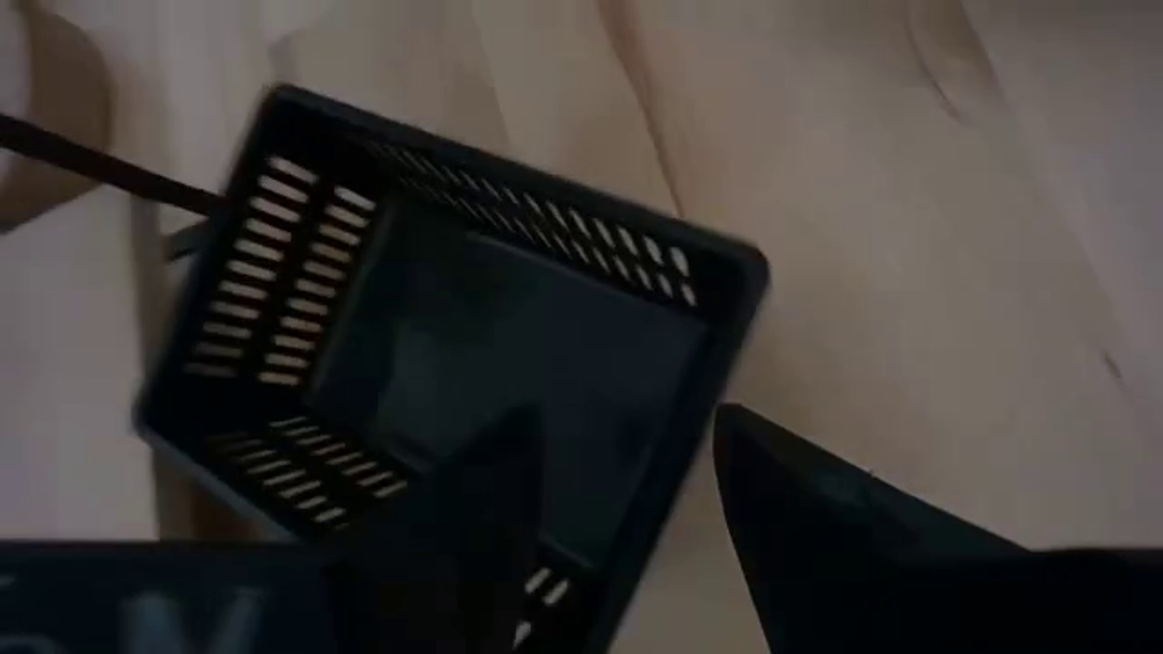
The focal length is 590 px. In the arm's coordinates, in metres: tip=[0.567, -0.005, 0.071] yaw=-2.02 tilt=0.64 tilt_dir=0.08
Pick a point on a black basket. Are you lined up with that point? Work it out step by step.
Black basket: pixel (455, 346)
Where the gripper would land if lowered vertically: (671, 437)
Offset right in the image ≈ -0.081 m
Offset up in the image ≈ 0.032 m
Image right, in the arm's axes = (cos(yaw), sin(yaw)) = (cos(-2.02), sin(-2.02)) = (-0.434, -0.901)
Image up, in the arm's axes = (-sin(yaw), cos(yaw)) = (0.901, -0.434)
Move = offset right × image right + offset up × image up = -0.081 × (-0.434, -0.901) + 0.032 × (0.901, -0.434) = (0.064, 0.059) m
Target = tip + move = (0.567, -0.005) + (0.064, 0.059) = (0.631, 0.054) m
Distance to move = √(0.064² + 0.059²) = 0.087 m
Lined up (within 0.02 m)? 0.087 ≥ 0.02, so no
